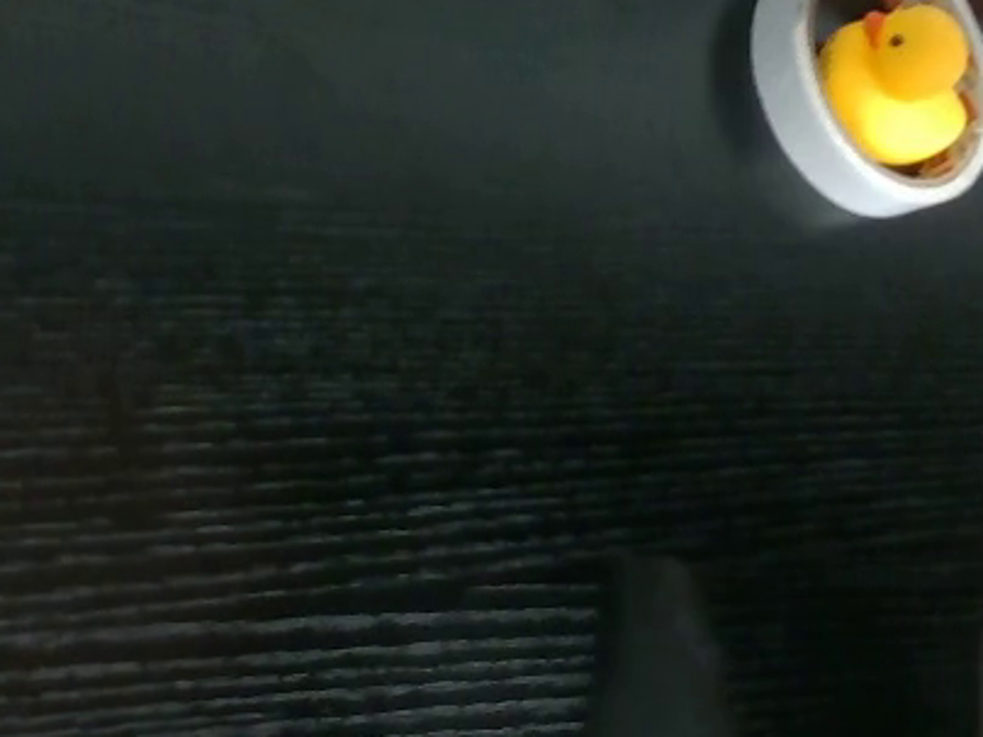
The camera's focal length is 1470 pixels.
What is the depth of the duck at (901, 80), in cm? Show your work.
Physical size ≈ 5.2 cm
Edge pixels: (868, 13), (938, 153)
Size in pixels = √((938 - 868)² + (153 - 13)²) = 157 px
Distance from the camera = focal length · physical size / size in pixels = 1470 · 5.2 / 157 = 48.7 cm
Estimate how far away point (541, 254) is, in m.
0.405
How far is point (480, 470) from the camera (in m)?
0.377
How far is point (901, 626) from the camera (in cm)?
44.3
